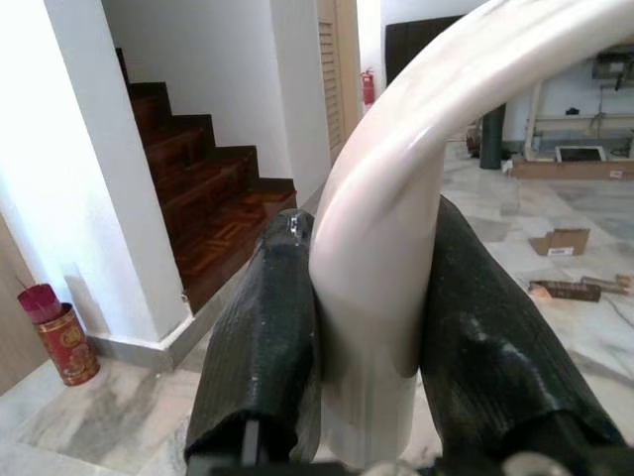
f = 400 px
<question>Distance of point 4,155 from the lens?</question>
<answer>1001 mm</answer>
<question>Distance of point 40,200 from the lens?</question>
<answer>1030 mm</answer>
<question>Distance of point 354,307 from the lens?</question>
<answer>62 mm</answer>
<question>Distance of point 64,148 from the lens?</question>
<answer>917 mm</answer>
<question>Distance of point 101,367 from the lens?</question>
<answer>1193 mm</answer>
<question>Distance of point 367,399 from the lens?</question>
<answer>76 mm</answer>
